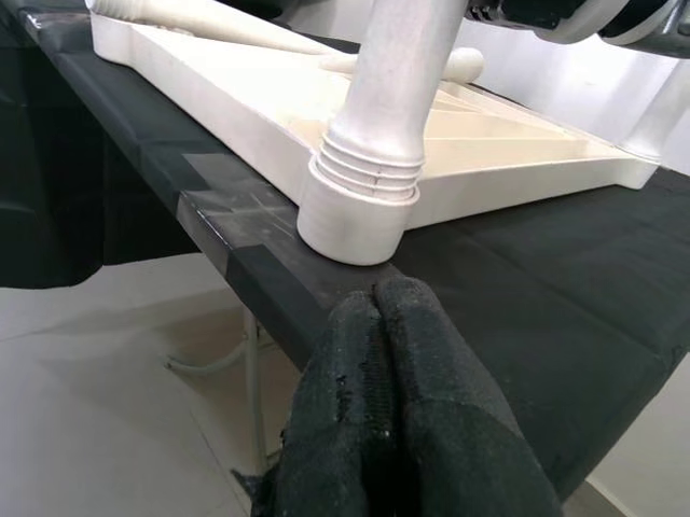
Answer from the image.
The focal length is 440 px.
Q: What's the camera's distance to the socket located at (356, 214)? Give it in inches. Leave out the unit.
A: 8.1
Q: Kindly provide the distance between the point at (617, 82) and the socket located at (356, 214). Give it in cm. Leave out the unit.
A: 73.8
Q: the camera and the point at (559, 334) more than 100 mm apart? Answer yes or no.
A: Yes.
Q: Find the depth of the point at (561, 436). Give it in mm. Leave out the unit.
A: 171
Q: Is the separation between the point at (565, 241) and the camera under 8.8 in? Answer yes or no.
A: No.
